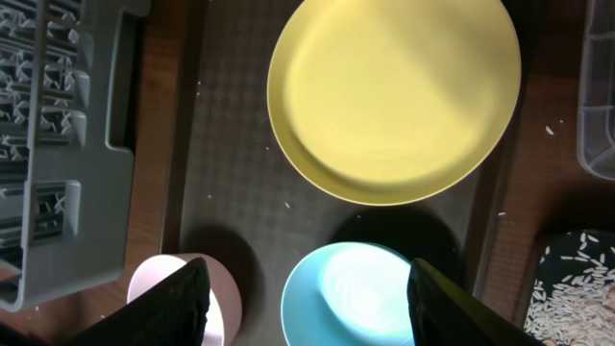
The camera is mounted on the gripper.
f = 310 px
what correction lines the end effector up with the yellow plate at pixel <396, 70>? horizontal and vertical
right 7.1 cm, up 4.2 cm
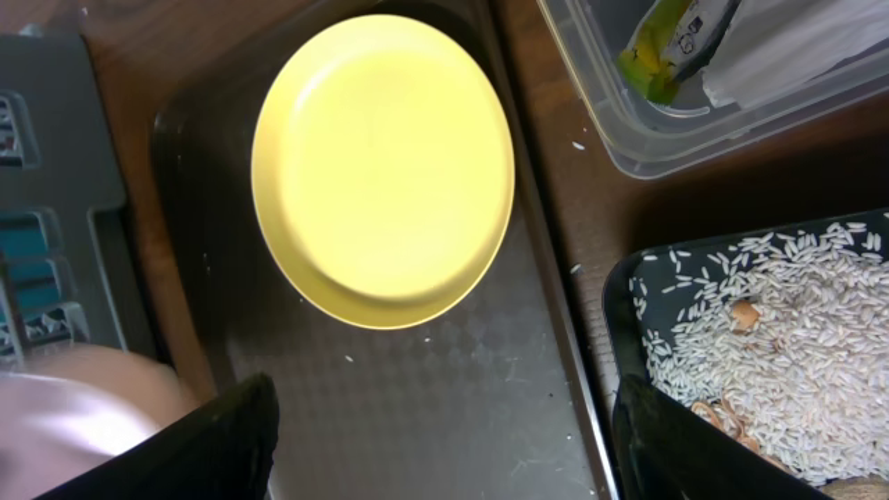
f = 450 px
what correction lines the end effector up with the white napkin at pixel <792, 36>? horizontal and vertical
right 12.6 cm, up 7.4 cm
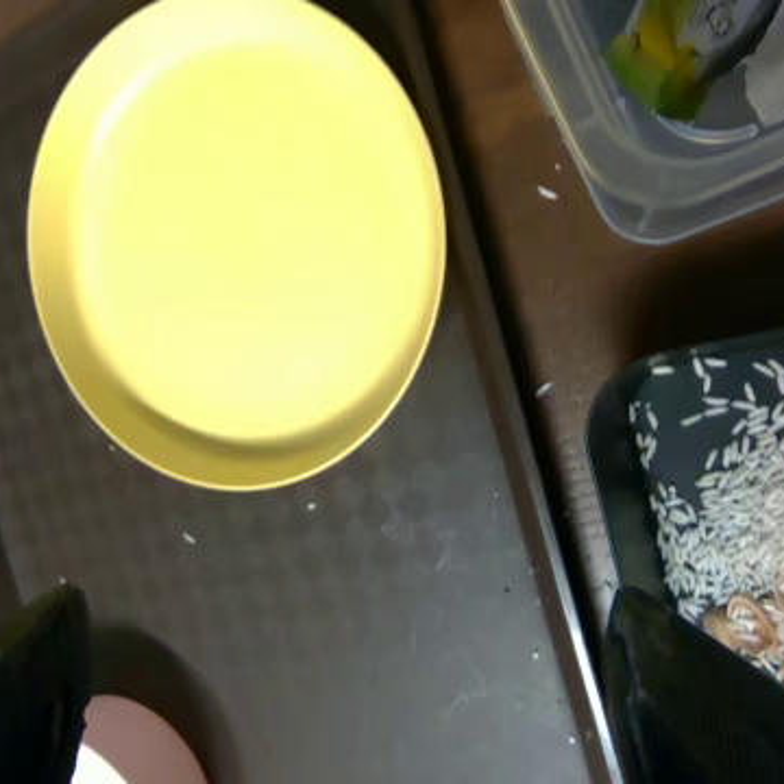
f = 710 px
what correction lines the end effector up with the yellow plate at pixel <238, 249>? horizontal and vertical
left 4.1 cm, up 0.5 cm
